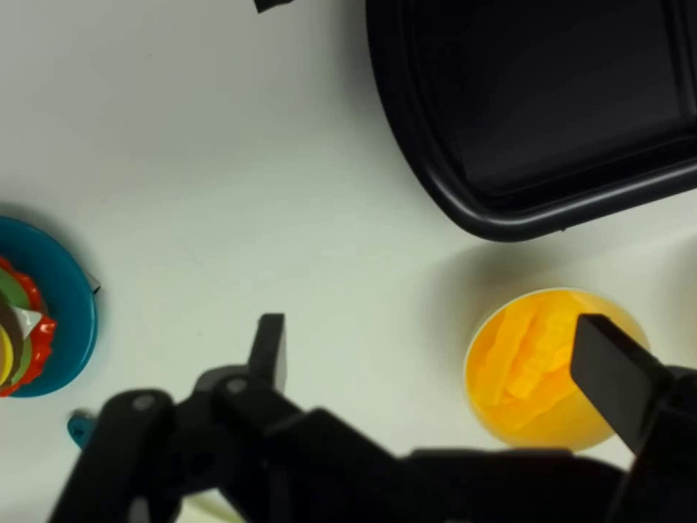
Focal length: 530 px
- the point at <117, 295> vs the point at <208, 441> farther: The point at <117, 295>.
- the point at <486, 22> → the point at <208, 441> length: 20.8 cm.
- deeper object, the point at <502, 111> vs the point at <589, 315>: The point at <502, 111>.
